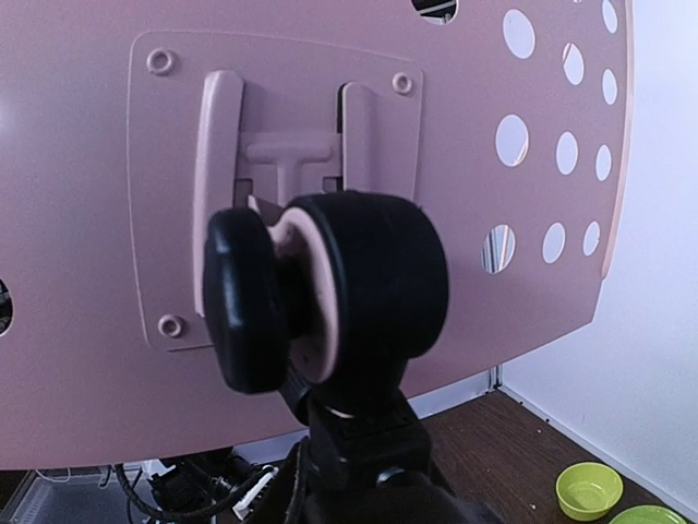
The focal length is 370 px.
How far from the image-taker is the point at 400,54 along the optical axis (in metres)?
0.092

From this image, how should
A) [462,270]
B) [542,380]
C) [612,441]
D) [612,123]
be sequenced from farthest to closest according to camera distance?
[542,380]
[612,441]
[612,123]
[462,270]

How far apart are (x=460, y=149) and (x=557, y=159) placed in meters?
0.062

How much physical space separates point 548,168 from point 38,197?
0.573 feet

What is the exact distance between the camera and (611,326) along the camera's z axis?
1.775ft

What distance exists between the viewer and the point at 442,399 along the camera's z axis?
33.83 inches

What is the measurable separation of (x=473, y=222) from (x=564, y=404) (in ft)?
2.446

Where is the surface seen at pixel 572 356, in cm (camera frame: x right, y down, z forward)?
(44.0, 19.5, 64.3)

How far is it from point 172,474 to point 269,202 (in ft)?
1.962

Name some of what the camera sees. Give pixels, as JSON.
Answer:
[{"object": "black clamp knob", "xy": [244, 304]}]

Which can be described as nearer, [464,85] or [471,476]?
[464,85]

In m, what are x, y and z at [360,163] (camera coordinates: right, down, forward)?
(0.002, -0.026, 0.096)

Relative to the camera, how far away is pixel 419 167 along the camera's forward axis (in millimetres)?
109

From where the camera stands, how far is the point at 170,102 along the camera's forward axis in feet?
0.231

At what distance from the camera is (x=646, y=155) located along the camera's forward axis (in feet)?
1.381

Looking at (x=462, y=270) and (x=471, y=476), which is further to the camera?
(x=471, y=476)

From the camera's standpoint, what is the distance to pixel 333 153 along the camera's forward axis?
0.304ft

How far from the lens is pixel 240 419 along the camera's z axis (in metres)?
0.101
